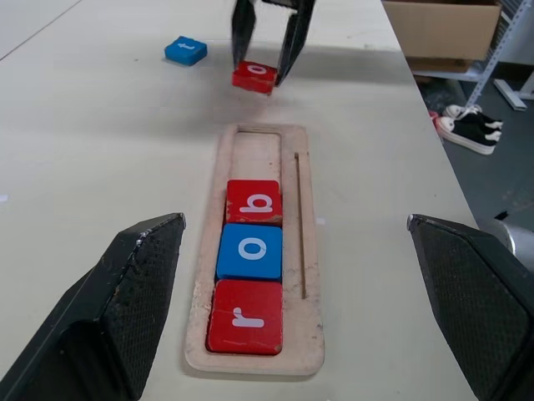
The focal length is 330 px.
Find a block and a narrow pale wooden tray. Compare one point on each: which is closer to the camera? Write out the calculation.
Block: pixel (245, 322), depth: about 13.9 cm
Narrow pale wooden tray: pixel (254, 150), depth: about 22.6 cm
Comparison: 13.9 < 22.6
Closer to the camera: block
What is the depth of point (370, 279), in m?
0.166
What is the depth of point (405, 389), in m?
0.133
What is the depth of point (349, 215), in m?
0.193
